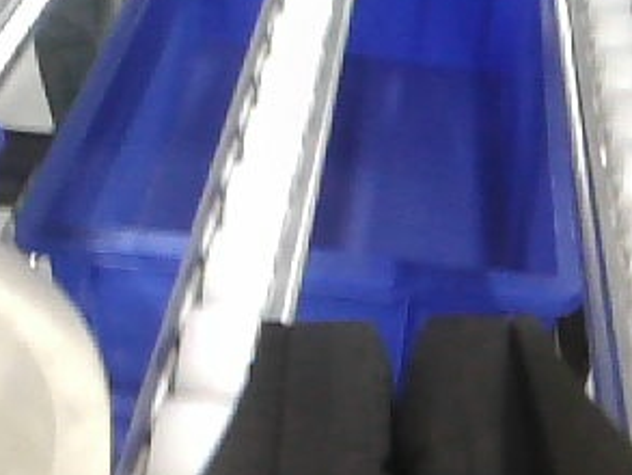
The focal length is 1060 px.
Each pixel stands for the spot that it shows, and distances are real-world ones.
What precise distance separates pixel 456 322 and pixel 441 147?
88.4 centimetres

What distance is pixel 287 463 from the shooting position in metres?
0.095

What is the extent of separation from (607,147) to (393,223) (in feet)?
1.586

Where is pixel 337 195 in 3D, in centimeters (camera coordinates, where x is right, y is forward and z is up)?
(1.9, 94.7, 3.7)

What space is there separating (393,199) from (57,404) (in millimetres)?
688

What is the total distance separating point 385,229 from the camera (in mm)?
907

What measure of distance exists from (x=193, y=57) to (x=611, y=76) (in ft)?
2.038

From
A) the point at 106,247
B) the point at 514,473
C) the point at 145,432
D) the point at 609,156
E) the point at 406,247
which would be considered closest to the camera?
the point at 514,473

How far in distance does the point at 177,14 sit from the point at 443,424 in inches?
36.58

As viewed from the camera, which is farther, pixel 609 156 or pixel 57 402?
pixel 609 156

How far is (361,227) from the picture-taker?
0.906 meters

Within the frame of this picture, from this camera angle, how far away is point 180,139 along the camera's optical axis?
37.21 inches

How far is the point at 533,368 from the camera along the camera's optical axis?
106 millimetres

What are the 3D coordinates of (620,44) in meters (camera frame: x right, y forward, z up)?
(0.139, 0.475, 0.088)

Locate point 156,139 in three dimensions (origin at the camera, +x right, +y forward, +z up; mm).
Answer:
(-137, 929, 85)

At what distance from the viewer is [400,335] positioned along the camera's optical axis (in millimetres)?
719

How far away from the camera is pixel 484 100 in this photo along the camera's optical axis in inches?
41.26

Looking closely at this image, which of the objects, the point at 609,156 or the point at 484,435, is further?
the point at 609,156

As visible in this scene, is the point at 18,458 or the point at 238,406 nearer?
the point at 238,406

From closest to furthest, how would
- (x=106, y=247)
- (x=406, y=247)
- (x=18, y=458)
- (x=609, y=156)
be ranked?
(x=18, y=458), (x=609, y=156), (x=106, y=247), (x=406, y=247)

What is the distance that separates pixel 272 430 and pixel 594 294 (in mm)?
303

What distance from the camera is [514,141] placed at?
0.980 meters

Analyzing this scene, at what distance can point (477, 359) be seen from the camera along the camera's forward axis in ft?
0.360
